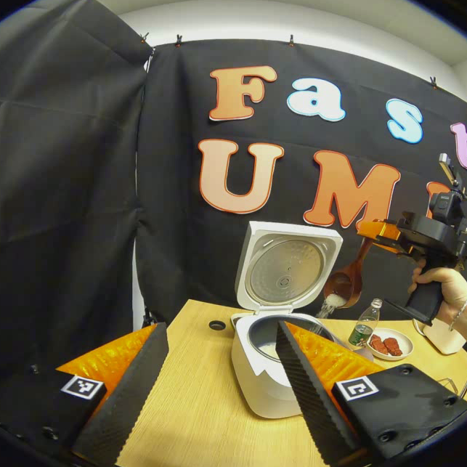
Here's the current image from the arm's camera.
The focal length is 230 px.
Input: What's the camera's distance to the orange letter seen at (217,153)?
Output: 84.9 centimetres
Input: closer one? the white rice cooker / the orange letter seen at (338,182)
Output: the white rice cooker
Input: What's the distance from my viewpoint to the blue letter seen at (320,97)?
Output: 70.9 centimetres
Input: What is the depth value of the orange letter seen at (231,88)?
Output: 77.7 centimetres
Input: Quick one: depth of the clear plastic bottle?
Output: 49.9 centimetres
